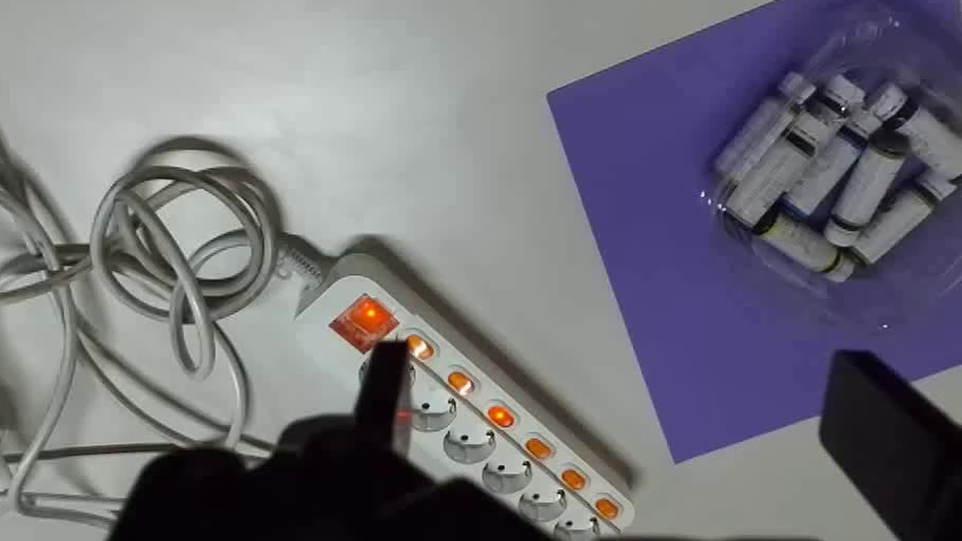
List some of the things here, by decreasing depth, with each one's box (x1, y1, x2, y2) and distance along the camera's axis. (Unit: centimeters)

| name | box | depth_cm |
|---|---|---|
| small white vial | [751, 210, 856, 283] | 50.2 |
| small white vial | [850, 170, 957, 265] | 48.9 |
| small white vial | [713, 72, 816, 181] | 48.1 |
| small white vial | [724, 110, 831, 227] | 47.9 |
| small white vial | [783, 111, 881, 216] | 47.9 |
| small white vial | [824, 132, 909, 247] | 47.3 |

